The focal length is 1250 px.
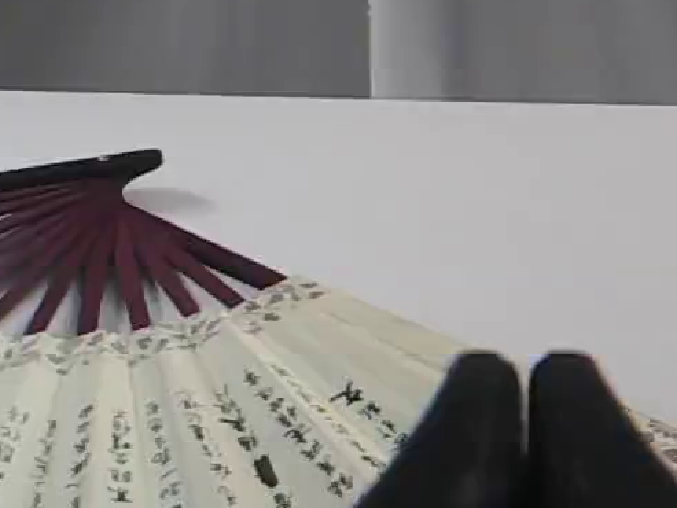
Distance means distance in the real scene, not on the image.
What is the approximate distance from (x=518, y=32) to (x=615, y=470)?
1331mm

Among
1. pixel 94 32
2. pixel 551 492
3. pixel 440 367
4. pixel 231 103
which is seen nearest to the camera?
pixel 551 492

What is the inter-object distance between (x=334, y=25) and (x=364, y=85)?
0.259 feet

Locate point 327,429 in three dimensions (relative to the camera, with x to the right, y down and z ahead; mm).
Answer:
(-3, 60, 445)

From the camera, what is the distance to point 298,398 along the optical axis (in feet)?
1.513

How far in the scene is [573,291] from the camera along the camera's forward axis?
52.0cm

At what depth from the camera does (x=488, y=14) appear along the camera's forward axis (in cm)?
138.1

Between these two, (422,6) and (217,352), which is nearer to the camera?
(217,352)

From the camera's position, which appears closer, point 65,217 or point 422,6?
point 65,217

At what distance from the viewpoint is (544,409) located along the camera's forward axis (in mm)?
102

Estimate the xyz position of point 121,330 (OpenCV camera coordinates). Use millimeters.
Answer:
(-83, 29, 511)

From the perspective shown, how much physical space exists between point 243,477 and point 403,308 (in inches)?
4.54

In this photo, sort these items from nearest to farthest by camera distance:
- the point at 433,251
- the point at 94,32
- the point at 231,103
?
the point at 433,251 → the point at 231,103 → the point at 94,32

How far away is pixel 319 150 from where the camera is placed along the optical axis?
648mm

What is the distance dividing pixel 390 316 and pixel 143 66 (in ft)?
3.501

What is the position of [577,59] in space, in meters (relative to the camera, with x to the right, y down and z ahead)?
(0.269, -0.219, 1.384)

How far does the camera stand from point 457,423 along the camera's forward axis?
0.100 m

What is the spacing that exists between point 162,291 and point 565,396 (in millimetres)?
440

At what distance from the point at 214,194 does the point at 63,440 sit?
184mm

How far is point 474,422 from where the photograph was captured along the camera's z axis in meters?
0.099

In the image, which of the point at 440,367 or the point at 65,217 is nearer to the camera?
the point at 440,367

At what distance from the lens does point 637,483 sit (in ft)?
0.290

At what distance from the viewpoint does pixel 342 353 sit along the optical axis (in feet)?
1.605
